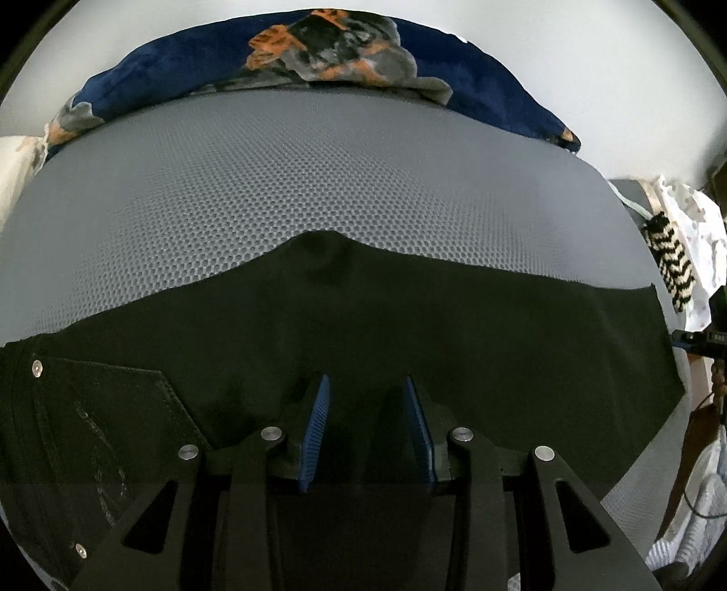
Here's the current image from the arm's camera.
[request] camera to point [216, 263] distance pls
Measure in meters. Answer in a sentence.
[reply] The distance from the camera to point [216, 263] is 0.155 meters.
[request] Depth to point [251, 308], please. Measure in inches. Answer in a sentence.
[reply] The camera is separated from point [251, 308] by 5.5 inches.
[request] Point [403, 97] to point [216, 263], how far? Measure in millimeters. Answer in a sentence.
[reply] The straight-line distance between point [403, 97] and point [216, 263] is 350 millimeters.
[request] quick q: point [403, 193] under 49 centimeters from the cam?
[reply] yes
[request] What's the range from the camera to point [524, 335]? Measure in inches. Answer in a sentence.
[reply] Along the camera's viewing axis, point [524, 335] is 6.7 inches out.
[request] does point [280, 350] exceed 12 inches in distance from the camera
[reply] no
